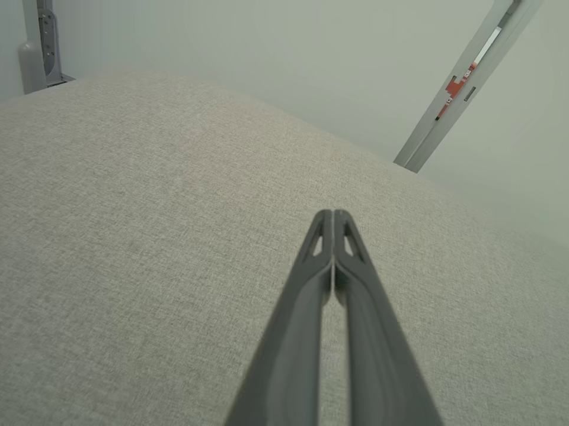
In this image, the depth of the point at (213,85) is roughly 46 centimeters.
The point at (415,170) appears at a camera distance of 75 centimeters.
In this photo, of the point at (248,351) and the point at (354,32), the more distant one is the point at (354,32).
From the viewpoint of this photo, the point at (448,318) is 24 centimeters away.
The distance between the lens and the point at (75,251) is 19 centimeters.
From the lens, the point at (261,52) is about 69 centimeters away.
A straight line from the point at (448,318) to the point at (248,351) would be 17 centimeters long.
